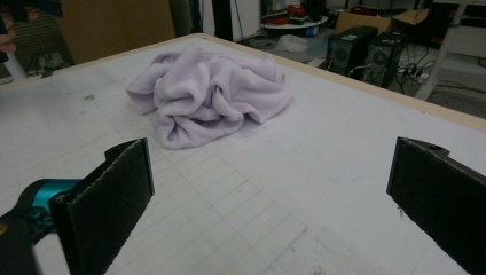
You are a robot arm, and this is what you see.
Give your best guess for how wide the towel at (206,91) is. Report lengths in mm.
around 120 mm
Along its longest axis, how long is the towel at (206,91)? Report lengths in mm.
around 212 mm
What distance separates the towel at (206,91) from the camera? Report lengths in mm.
around 307 mm
